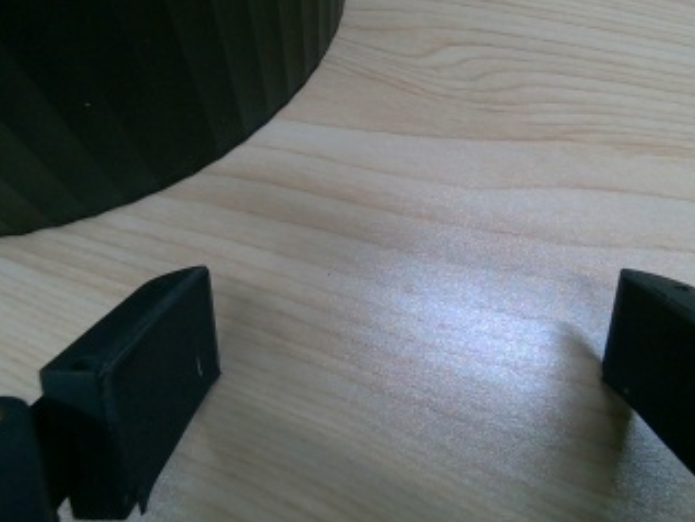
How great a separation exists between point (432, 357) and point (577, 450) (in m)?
0.033

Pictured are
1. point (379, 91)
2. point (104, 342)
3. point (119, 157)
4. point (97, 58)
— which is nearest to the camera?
point (104, 342)

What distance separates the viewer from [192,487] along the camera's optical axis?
9.3cm

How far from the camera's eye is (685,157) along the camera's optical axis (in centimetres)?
12.4

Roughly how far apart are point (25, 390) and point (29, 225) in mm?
39

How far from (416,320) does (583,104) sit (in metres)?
0.083

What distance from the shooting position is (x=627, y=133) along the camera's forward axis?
12.8 centimetres

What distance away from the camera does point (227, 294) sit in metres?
0.111

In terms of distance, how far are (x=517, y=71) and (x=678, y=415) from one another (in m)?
0.107

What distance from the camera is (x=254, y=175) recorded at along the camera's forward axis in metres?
0.126

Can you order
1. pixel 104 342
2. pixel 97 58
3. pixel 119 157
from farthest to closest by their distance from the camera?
pixel 119 157 → pixel 97 58 → pixel 104 342

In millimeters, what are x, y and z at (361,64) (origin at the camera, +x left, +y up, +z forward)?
(-5, 59, 144)

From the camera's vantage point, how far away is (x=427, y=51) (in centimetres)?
14.6

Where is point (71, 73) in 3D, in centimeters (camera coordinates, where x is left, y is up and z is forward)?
(4.9, 3.4, 8.7)

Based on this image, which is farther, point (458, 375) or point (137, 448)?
point (458, 375)

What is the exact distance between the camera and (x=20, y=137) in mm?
93

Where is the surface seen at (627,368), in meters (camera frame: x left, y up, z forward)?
(-0.049, -0.019, 0.080)

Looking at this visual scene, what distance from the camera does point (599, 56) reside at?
0.467ft

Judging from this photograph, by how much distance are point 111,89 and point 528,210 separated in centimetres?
9.6

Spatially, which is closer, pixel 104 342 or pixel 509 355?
pixel 104 342

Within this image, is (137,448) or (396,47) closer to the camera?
(137,448)

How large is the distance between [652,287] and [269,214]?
0.275 feet

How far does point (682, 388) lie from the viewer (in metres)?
0.068
